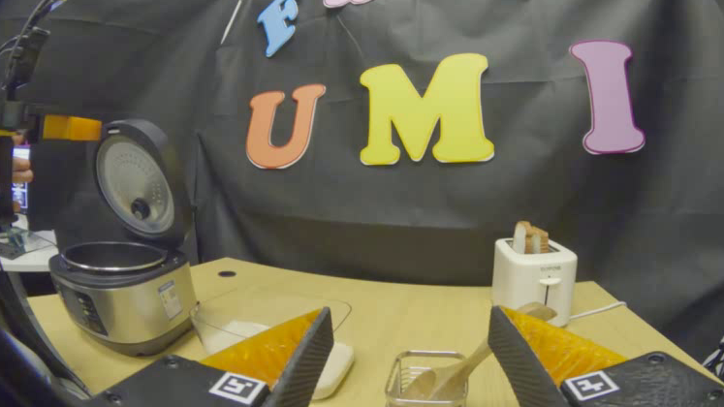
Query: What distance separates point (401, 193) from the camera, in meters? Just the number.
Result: 0.796
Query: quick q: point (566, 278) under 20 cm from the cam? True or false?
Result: false
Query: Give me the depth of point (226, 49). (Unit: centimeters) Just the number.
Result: 116.5
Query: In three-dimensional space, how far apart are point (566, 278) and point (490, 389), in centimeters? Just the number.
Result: 24.5
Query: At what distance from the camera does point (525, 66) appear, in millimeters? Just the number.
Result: 616
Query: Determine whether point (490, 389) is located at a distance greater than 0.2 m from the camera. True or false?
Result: true
